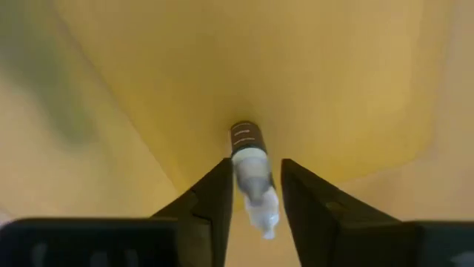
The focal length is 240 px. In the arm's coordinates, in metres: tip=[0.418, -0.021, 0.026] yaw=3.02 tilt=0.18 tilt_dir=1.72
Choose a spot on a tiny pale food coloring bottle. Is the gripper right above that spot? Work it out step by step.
Tiny pale food coloring bottle: at (255, 188)
Spot straight below the gripper: (259, 174)
Gap right in the picture ≈ -0.004 m
Gap up in the picture ≈ 0.005 m, ignoring height (the point only appears below the landing spot because of the viewpoint)
Picture right, in the arm's axes = (cos(yaw), sin(yaw)) = (cos(3.02), sin(3.02)) = (-0.993, 0.121)
Picture up, in the arm's axes = (-sin(yaw), cos(yaw)) = (-0.121, -0.993)
Move = gap right × picture right + gap up × picture up = -0.004 × (-0.993, 0.121) + 0.005 × (-0.121, -0.993) = (0.003, -0.005) m
Target = tip + move = (0.418, -0.021) + (0.003, -0.005) = (0.421, -0.026) m
Distance to move = √(0.003² + (-0.005)²) = 0.006 m
Lined up (within 0.02 m)? 0.006 < 0.02, so yes
